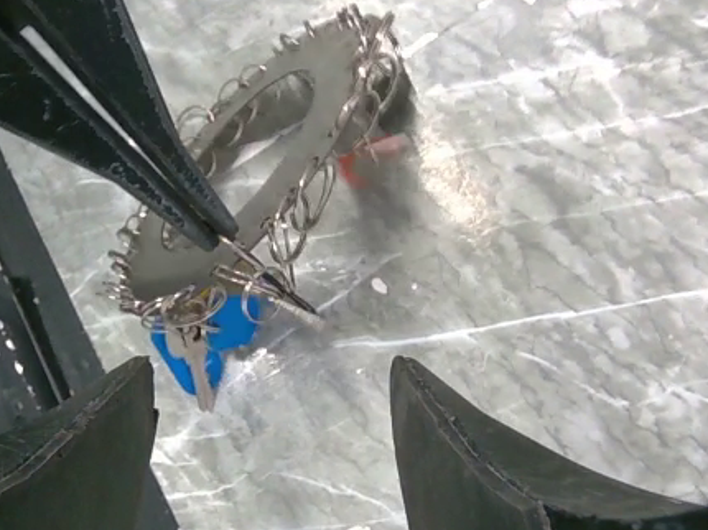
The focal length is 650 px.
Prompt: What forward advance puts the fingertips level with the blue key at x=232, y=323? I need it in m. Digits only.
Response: 0.086

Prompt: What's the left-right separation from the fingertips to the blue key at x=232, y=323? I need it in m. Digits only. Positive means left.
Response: 0.021

